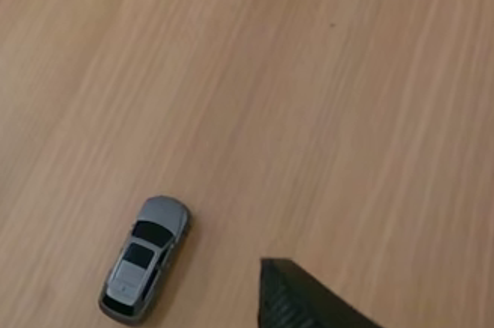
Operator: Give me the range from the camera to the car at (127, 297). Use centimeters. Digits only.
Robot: 28.2
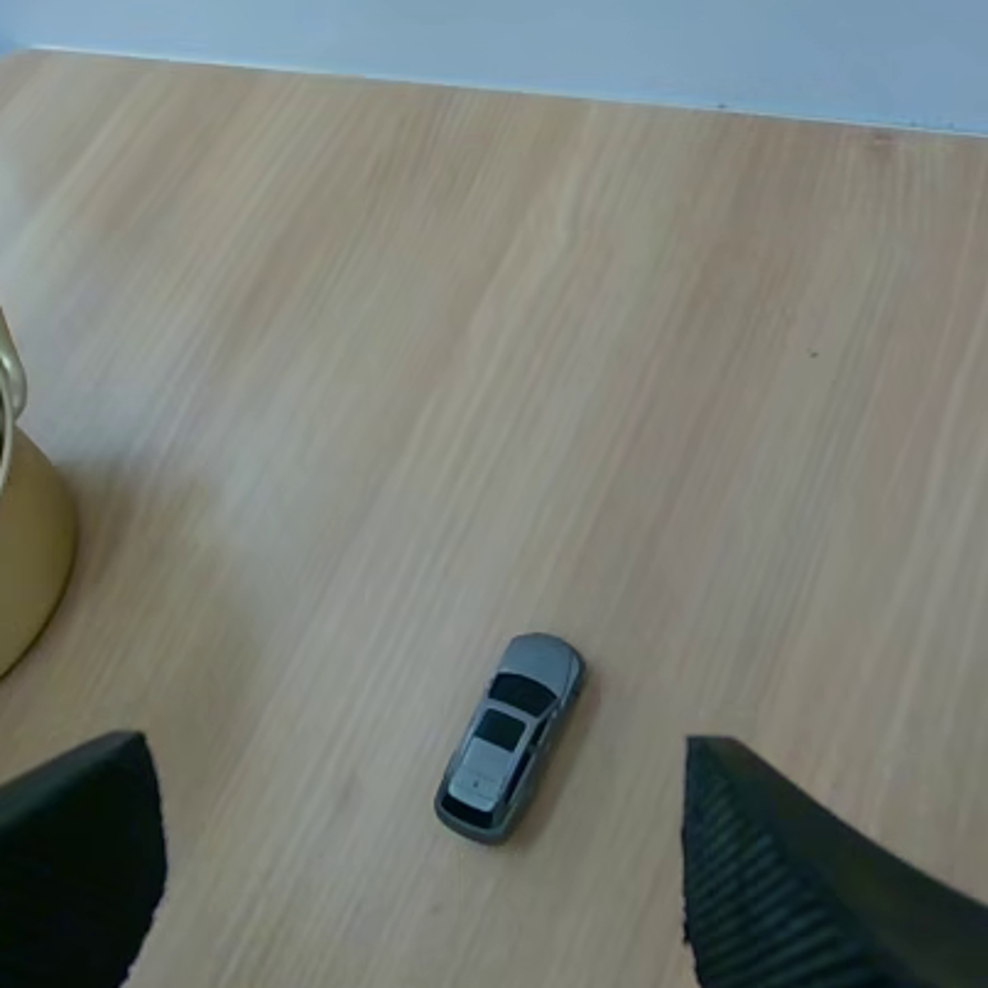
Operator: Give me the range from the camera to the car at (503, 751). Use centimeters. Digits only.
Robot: 28.6
